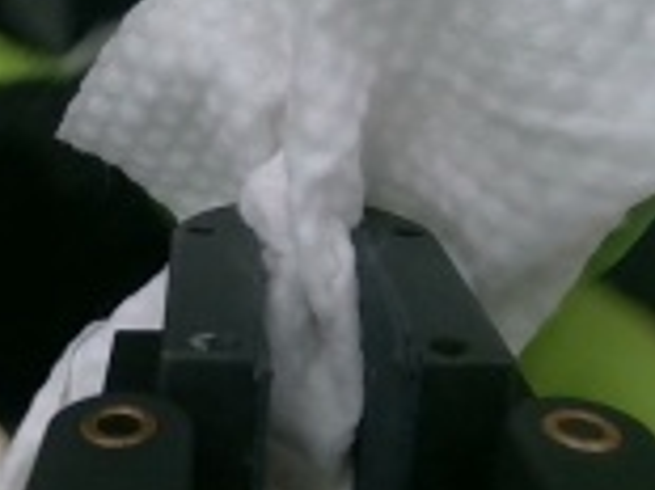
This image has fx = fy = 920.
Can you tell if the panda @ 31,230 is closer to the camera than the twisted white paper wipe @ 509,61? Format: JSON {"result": false}
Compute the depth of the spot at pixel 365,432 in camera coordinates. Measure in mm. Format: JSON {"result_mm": 89}
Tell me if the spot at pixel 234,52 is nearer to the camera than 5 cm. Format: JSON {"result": false}
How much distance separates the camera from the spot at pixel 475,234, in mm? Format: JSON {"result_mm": 100}
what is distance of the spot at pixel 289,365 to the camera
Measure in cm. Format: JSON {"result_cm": 9.2}
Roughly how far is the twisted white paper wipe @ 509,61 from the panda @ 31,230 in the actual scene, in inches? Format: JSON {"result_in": 3.2}
